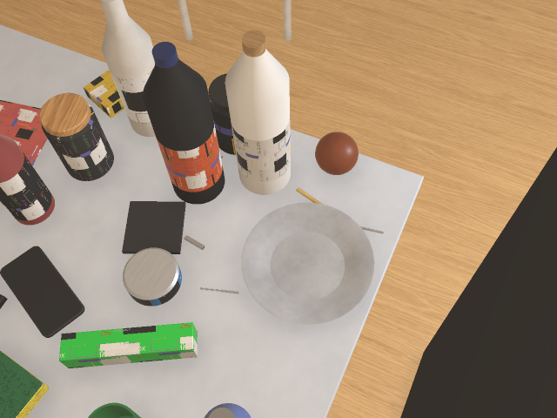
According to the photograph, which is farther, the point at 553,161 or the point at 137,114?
the point at 137,114

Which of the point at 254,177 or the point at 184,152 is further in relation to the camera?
the point at 254,177

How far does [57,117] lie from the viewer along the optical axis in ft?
3.028

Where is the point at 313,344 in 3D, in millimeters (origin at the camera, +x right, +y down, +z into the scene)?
(51, 197, 888)

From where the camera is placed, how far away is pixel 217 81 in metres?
0.962

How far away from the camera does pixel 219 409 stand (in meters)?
0.658

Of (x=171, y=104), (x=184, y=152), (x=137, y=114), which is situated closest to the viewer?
(x=171, y=104)

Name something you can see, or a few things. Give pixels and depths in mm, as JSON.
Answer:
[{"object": "ball", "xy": [337, 153], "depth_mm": 971}, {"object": "bottle", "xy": [260, 117], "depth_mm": 830}]

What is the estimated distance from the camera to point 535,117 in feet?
6.981

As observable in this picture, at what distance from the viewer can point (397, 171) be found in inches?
40.48

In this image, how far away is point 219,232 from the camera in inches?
38.65

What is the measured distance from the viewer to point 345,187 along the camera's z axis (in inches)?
40.00

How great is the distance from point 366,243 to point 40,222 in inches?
20.90

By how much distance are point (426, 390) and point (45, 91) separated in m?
0.965

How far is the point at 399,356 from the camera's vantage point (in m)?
1.733

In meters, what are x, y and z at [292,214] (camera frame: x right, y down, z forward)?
(0.023, 0.009, 0.976)

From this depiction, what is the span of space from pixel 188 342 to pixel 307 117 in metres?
1.416

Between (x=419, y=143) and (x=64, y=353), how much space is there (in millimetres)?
1525
